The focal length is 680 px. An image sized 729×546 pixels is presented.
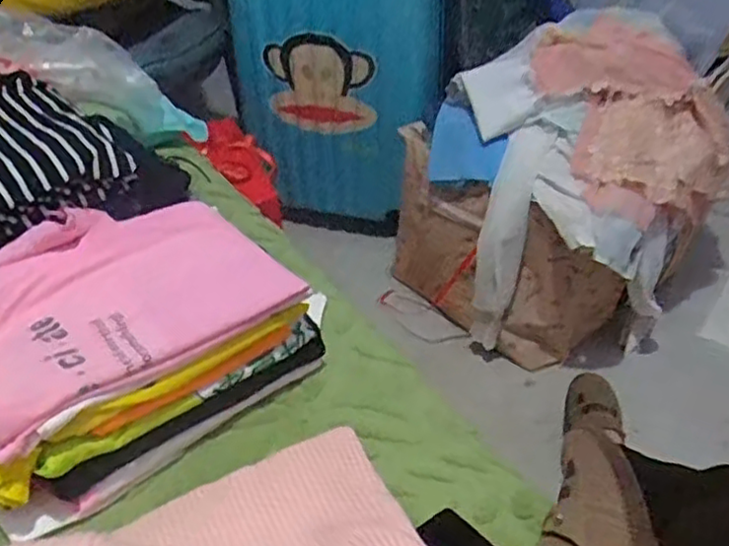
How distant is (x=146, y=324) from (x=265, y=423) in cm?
13.3

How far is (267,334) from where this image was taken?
589mm

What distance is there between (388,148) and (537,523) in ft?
3.033

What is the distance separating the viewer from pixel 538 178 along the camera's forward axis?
102.0 cm

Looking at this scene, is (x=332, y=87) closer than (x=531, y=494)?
No

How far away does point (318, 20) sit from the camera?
1.204m

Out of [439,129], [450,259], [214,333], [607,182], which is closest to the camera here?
[214,333]

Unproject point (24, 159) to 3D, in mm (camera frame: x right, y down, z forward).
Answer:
(-313, -104, 635)

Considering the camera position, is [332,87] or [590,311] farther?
[332,87]

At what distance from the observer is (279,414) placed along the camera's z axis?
0.605 metres

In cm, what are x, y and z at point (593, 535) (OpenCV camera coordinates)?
(17.3, 19.9, 50.4)

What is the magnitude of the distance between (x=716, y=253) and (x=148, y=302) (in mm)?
1232

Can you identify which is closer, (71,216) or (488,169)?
(71,216)

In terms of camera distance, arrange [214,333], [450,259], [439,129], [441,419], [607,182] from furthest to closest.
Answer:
[450,259] > [439,129] > [607,182] > [441,419] > [214,333]

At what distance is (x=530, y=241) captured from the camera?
42.68 inches

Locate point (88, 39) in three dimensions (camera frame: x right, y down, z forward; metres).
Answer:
(-0.356, -0.300, 0.895)

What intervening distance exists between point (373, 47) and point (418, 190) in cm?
26.2

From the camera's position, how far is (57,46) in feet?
2.888

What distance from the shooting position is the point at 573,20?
117.5 centimetres

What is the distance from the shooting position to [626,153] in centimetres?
101.7

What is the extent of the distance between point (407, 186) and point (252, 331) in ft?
2.267

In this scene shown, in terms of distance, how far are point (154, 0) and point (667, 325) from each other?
1.209 meters

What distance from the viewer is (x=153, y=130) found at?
956 mm
